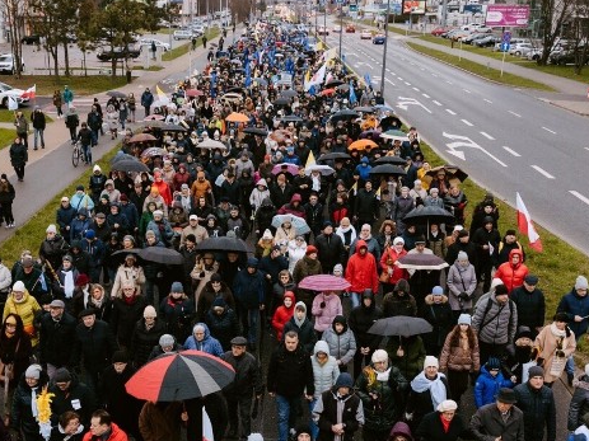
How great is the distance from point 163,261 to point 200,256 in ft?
2.99

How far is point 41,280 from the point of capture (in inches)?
451

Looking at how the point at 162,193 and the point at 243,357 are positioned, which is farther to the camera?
the point at 162,193

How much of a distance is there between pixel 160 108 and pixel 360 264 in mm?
18672

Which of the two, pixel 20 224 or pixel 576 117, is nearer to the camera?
pixel 20 224

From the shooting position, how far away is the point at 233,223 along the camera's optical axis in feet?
47.8

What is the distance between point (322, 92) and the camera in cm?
3552

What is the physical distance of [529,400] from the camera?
27.2 feet

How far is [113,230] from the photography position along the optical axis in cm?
1371

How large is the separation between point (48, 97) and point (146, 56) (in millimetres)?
31305

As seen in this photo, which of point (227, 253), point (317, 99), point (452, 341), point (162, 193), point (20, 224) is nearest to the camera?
point (452, 341)

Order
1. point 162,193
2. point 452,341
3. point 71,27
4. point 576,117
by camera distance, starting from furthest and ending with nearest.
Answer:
point 71,27
point 576,117
point 162,193
point 452,341

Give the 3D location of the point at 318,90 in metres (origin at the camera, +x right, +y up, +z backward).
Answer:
(1.11, 6.17, -36.09)

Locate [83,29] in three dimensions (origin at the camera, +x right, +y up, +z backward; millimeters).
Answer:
(-15391, 13840, -53864)

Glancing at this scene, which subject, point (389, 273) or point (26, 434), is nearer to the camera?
point (26, 434)

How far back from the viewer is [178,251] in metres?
13.6

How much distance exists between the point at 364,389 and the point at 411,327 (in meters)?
1.17

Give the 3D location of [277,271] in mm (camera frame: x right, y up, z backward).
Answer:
(-285, -861, -12397)

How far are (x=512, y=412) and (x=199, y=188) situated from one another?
10.4 meters

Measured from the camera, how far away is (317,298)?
35.1ft

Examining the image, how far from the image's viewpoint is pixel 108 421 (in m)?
7.37

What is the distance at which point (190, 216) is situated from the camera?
14123mm

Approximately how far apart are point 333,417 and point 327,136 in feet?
49.9
